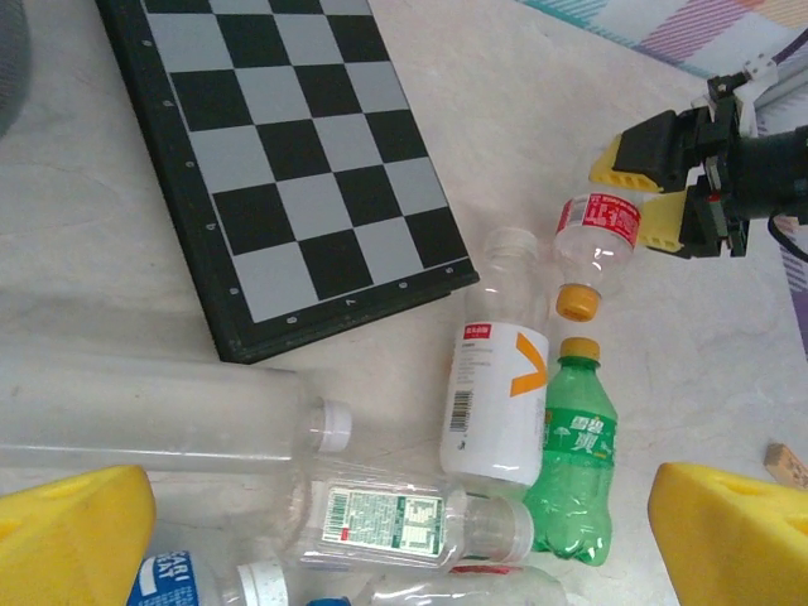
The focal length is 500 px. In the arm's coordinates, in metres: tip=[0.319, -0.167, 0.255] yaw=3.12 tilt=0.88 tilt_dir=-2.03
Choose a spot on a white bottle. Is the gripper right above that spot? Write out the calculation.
White bottle: pixel (496, 405)
Where the gripper would land: (228, 477)
Gap right in the image ≈ 0.155 m
Gap up in the image ≈ 0.041 m
Image right, in the arm's axes = (cos(yaw), sin(yaw)) = (cos(3.12), sin(3.12)) = (-1.000, 0.022)
Image up, in the arm's axes = (-sin(yaw), cos(yaw)) = (-0.022, -1.000)
Move = gap right * image right + gap up * image up = 0.155 * (-1.000, 0.022) + 0.041 * (-0.022, -1.000) = (-0.156, -0.038) m
Goal = tip + move = (0.319, -0.167) + (-0.156, -0.038) = (0.163, -0.205) m
Distance to move = sqrt((-0.156)^2 + (-0.038)^2) = 0.161 m
Lined up (within 0.02 m)? 0.161 >= 0.02, so no
